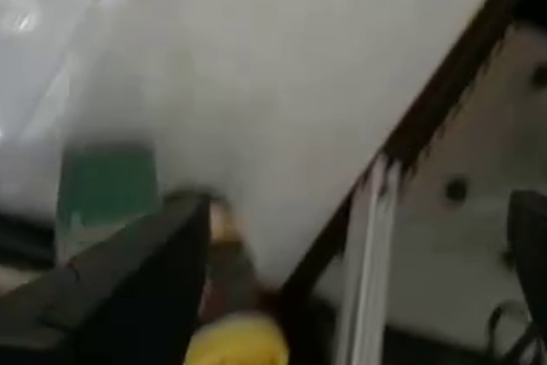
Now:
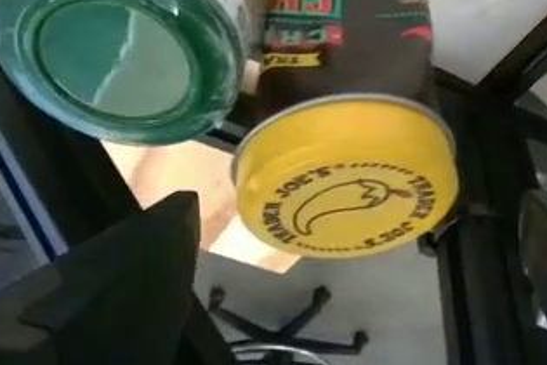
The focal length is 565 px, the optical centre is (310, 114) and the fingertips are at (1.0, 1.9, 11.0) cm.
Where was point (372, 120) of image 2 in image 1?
[241, 330]
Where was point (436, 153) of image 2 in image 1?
[272, 339]
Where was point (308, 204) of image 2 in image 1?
out of view
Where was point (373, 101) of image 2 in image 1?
[235, 316]
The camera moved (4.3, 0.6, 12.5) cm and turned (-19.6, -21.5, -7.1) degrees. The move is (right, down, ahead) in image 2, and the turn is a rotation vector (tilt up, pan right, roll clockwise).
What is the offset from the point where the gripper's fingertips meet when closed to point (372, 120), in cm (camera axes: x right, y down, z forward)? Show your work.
Match in image 1: (241, 330)
Lens distortion: small
With the camera's turn undone = (241, 330) rotated by (19.6, 21.5, 7.1) degrees = (442, 131)
Shift in x = 442 - 372 = 70 px
Pixels from centre = 442 - 310 = 132 px
Depth = (focal length * move right - pixels from centre * move ahead) / shift = (565 * 4.3 - 132 * 12.5) / 70 = (2429.5 - 1650) / 70 = 779.5 / 70 = 11.1 cm
Right of the camera = (x - centre x) * depth / focal length = (372 - 310) * 11.1 / 565 = 1.2 cm
Down from the camera = (y - centre y) * depth / focal length = (120 - 114) * 11.1 / 565 = 0.1 cm
Offset = (right, down, depth) - fingertips = (1.2, 0.1, 11.1) - (1.0, 1.9, 11.0) = (0.2, -1.8, 0.1) cm
Between the fingers? maybe
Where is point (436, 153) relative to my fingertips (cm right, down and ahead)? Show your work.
Match in image 1: (272, 339)
Lens distortion: small
With the camera's turn undone = (272, 339) rotated by (19.6, 21.5, 7.1) degrees = (471, 145)
Shift in x = 471 - 436 = 35 px
Pixels from centre = 471 - 310 = 161 px
Depth = (focal length * move right - pixels from centre * move ahead) / shift = (565 * 4.3 - 161 * 12.5) / 35 = (2429.5 - 2012.5) / 35 = 417 / 35 = 11.9 cm
Right of the camera = (x - centre x) * depth / focal length = (436 - 310) * 11.9 / 565 = 2.7 cm
Down from the camera = (y - centre y) * depth / focal length = (153 - 114) * 11.9 / 565 = 0.8 cm
Offset = (right, down, depth) - fingertips = (2.7, 0.8, 11.9) - (1.0, 1.9, 11.0) = (1.7, -1.1, 0.9) cm
Between the fingers? maybe
